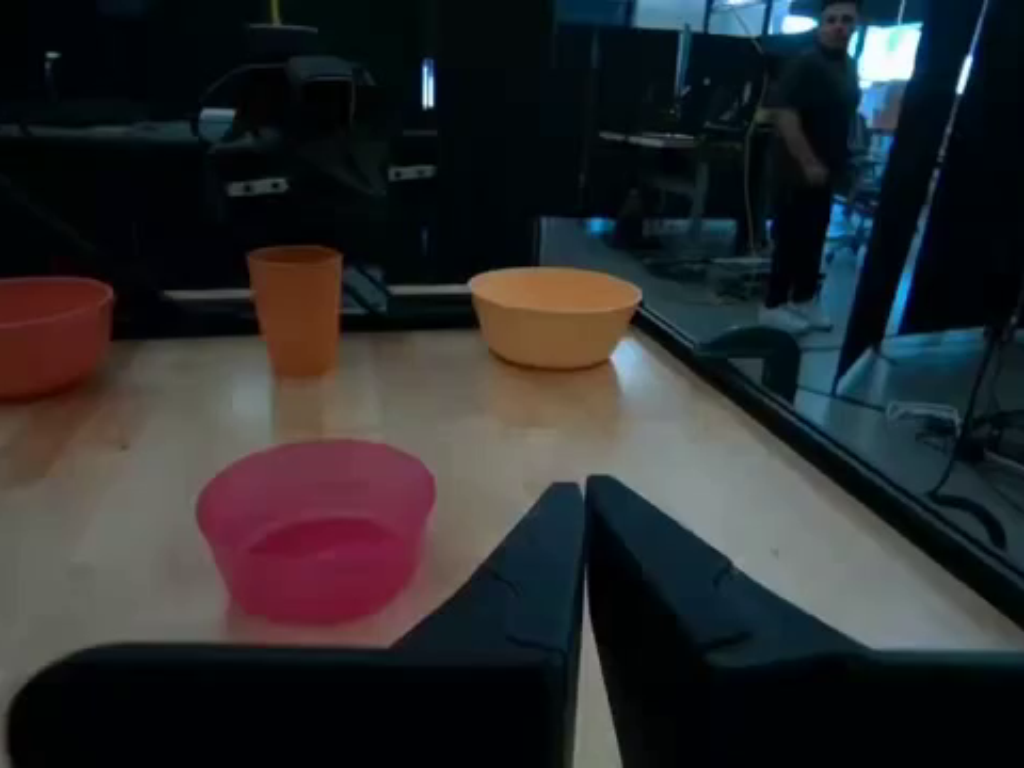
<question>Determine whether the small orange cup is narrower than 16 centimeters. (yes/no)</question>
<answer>yes</answer>
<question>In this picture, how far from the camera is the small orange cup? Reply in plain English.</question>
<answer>In camera coordinates, the small orange cup has a depth of 58.6 centimeters.</answer>
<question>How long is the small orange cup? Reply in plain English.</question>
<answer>Based on the photo, the length of the small orange cup is estimated at 11.8 centimeters.</answer>
